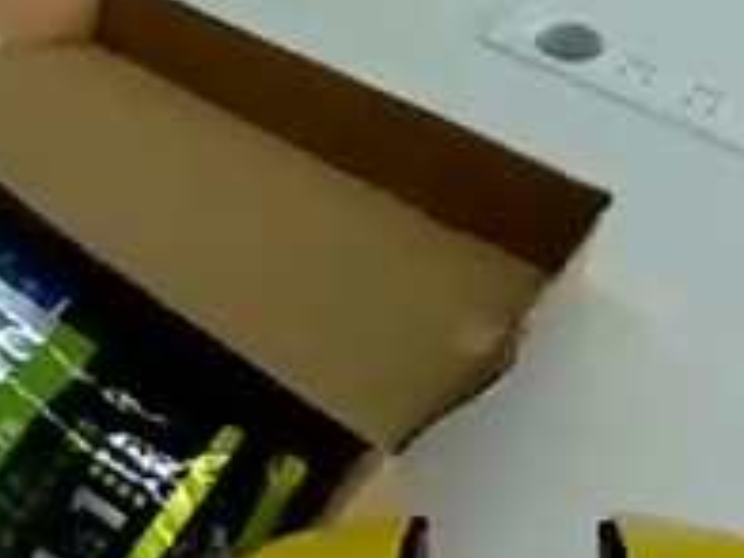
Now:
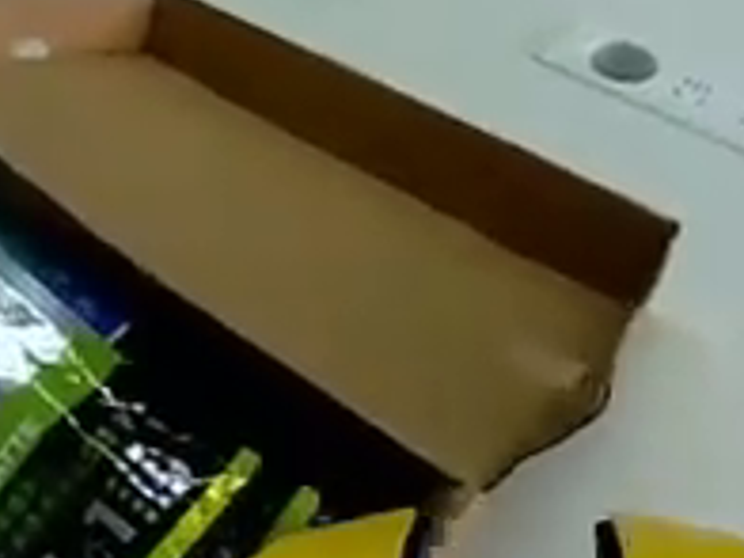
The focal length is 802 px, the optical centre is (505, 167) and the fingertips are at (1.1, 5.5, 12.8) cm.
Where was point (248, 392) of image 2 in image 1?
[184, 365]
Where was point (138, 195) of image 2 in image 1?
[80, 176]
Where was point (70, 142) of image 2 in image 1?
[21, 130]
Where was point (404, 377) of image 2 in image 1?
[342, 353]
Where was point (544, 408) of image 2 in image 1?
[465, 373]
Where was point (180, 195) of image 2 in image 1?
[122, 176]
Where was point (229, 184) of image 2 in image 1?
[172, 166]
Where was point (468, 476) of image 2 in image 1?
[379, 438]
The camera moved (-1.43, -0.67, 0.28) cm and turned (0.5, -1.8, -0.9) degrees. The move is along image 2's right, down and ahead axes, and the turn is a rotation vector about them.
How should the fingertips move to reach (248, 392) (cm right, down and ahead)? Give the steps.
Same point in image 1: (184, 365)
Lens distortion: too large to triangulate
Depth by eye ≈ 20.5 cm
Right of the camera ≈ -7.0 cm
Down from the camera ≈ 6.2 cm
Offset = (right, down, depth) - fingertips = (-7.0, 6.2, 20.5) - (1.1, 5.5, 12.8) = (-8.1, 0.7, 7.7) cm
Between the fingers? no
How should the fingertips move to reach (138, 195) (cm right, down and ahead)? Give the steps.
Same point in image 1: (80, 176)
Lens distortion: too large to triangulate
Depth by eye ≈ 25.4 cm
Right of the camera ≈ -12.6 cm
Down from the camera ≈ 0.9 cm
Offset = (right, down, depth) - fingertips = (-12.6, 0.9, 25.4) - (1.1, 5.5, 12.8) = (-13.7, -4.6, 12.6) cm
Between the fingers? no
